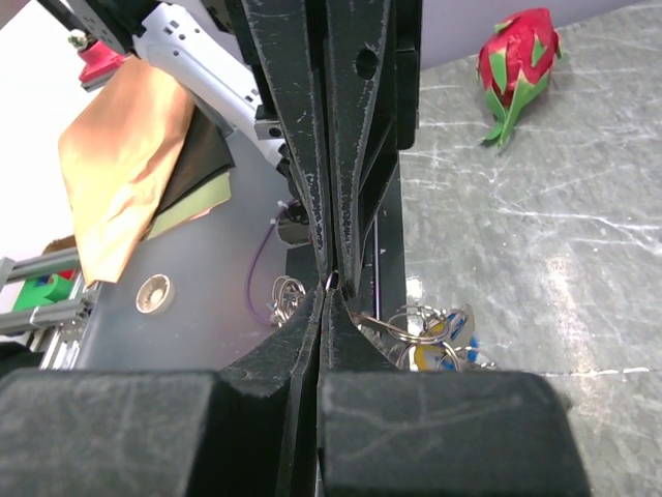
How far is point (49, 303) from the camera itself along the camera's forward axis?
29.22 inches

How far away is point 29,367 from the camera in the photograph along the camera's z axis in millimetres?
681

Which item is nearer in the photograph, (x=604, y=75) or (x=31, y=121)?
(x=604, y=75)

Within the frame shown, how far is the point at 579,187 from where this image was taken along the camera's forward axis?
1.520ft

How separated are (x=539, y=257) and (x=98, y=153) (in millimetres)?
816

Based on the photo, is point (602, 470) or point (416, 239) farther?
point (416, 239)

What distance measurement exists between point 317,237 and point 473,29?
647mm

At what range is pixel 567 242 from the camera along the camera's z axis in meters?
0.437

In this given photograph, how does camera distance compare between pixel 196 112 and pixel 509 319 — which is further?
pixel 196 112

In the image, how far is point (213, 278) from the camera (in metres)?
0.614

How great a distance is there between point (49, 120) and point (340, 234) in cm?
142.9

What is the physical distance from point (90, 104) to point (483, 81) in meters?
0.821

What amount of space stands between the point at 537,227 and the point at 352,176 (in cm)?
38.6

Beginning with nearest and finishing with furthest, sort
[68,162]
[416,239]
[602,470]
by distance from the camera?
[602,470], [416,239], [68,162]

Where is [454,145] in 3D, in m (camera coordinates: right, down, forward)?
(0.162, -0.141, 0.568)

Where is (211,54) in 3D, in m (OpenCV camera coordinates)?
(-0.136, -0.205, 0.432)

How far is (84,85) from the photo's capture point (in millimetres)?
1196

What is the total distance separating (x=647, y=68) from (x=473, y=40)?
0.254 meters

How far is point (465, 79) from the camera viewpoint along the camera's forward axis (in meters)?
0.626

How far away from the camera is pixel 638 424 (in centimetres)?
33.7

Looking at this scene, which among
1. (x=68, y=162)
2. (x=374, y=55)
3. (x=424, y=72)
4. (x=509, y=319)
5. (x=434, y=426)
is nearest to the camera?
(x=434, y=426)

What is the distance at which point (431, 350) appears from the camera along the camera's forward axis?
433 millimetres

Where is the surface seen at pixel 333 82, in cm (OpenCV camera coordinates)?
(-0.2, -5.5, 13.6)
